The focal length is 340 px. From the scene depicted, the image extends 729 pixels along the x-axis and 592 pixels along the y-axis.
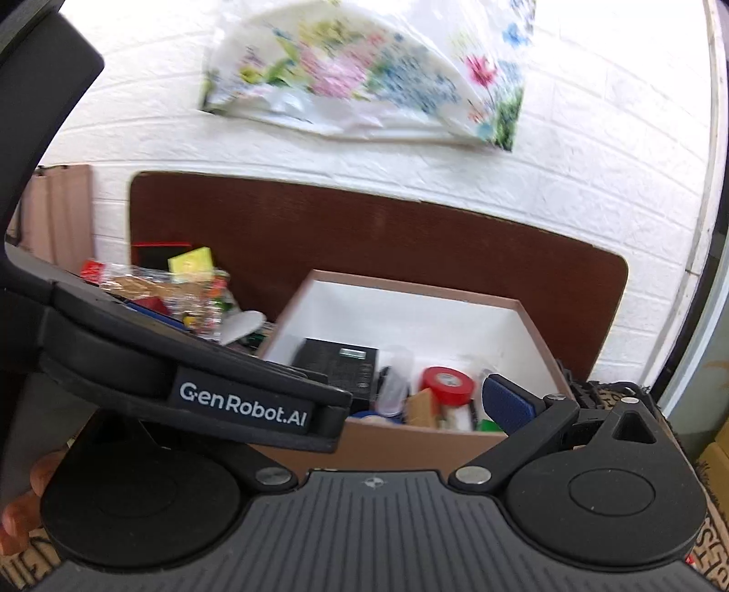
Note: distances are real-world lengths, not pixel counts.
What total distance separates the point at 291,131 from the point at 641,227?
23.92 inches

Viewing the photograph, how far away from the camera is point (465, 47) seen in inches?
13.33

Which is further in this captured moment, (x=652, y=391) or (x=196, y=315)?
(x=652, y=391)

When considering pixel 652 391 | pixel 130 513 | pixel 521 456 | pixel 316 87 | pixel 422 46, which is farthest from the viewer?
pixel 652 391

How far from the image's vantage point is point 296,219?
47.3cm

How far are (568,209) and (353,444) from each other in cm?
46.3

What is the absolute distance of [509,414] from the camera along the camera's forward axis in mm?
106

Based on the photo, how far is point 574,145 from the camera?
0.43 meters

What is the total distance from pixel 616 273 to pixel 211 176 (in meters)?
0.66

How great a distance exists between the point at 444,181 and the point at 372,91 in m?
0.16

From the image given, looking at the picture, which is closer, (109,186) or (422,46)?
(422,46)

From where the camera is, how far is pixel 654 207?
44.5 cm

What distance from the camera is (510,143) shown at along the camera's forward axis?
0.40m

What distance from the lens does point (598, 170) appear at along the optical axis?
1.432 ft

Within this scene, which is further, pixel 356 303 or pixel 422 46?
pixel 356 303

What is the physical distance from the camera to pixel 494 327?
0.49 m

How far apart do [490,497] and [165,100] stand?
0.65 metres

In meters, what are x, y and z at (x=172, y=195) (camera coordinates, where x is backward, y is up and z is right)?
(-0.474, 0.164, -0.330)

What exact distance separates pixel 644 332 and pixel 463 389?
1.473ft

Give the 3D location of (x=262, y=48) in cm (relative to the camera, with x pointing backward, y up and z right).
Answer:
(-35.9, 33.8, -15.2)

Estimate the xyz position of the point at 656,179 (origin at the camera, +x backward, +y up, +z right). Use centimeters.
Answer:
(-42.5, 20.6, 50.5)

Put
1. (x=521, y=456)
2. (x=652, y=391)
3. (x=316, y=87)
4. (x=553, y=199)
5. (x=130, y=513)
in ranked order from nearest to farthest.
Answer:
(x=130, y=513) < (x=521, y=456) < (x=316, y=87) < (x=553, y=199) < (x=652, y=391)

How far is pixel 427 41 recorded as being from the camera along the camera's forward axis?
1.079 feet
